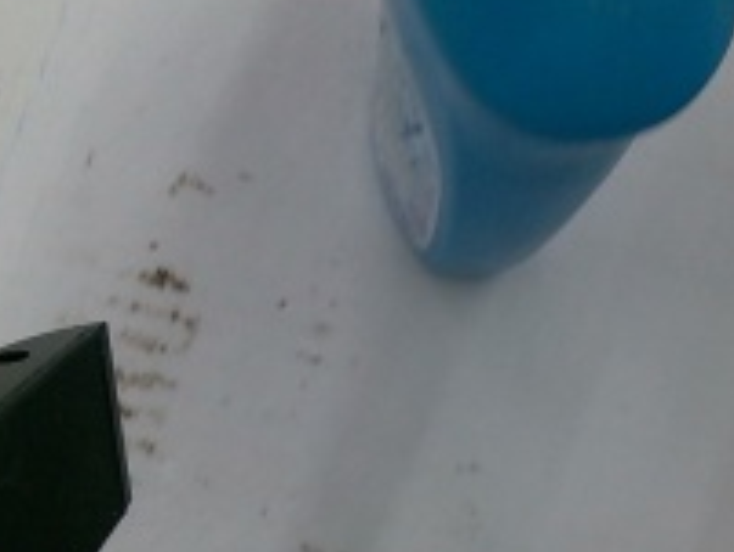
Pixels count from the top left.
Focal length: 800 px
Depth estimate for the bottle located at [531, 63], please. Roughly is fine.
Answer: Looks like 4 inches.
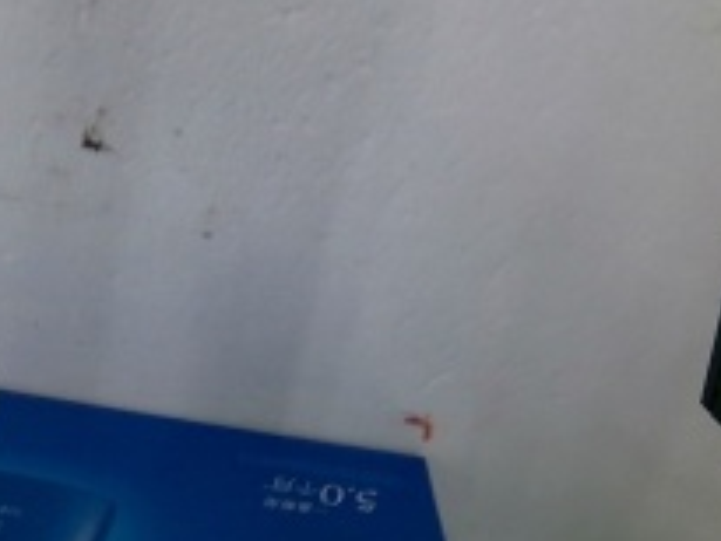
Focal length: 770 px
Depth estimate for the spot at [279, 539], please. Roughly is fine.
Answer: Looks like 8 inches.
